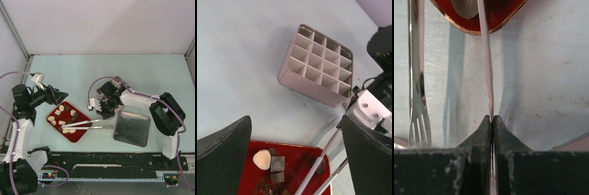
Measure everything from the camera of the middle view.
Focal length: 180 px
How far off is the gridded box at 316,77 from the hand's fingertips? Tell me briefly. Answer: The fingertips are 12.0 inches from the gridded box at 316,77.
